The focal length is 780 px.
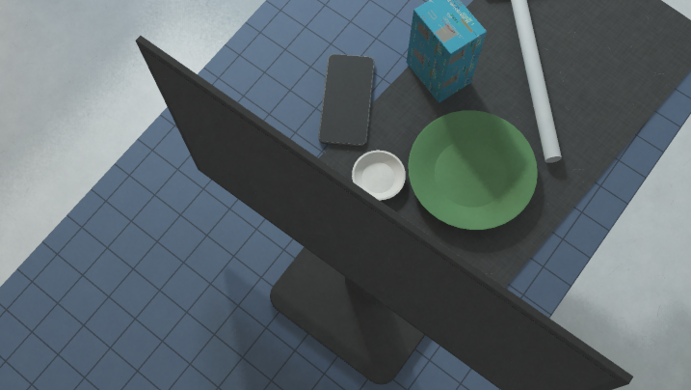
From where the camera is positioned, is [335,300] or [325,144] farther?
[325,144]

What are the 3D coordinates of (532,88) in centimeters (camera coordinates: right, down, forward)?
(29.5, -16.8, 123.7)

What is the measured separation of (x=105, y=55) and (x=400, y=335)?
1284mm

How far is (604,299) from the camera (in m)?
1.80

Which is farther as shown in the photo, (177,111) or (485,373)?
(485,373)

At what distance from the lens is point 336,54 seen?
1.27 meters

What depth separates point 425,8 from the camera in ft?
3.71

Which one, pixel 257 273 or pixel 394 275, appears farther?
pixel 257 273

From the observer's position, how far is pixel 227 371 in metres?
1.11

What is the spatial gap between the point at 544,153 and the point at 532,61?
155 millimetres

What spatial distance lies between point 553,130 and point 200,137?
0.57m

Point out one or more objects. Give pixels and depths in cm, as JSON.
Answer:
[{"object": "plate", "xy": [472, 170], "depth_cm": 120.6}, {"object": "bowl", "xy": [379, 174], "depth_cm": 120.4}, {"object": "box", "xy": [444, 44], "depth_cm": 111.1}, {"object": "monitor", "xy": [374, 262], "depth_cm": 88.3}]

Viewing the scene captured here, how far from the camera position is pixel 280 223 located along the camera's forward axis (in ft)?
3.40

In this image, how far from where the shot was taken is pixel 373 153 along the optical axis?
3.954 feet

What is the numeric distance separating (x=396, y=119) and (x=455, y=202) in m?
0.17

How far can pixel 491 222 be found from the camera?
3.805 feet

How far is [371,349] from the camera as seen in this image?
3.628ft

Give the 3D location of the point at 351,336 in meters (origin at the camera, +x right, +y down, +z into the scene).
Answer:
(0.008, 0.202, 1.113)
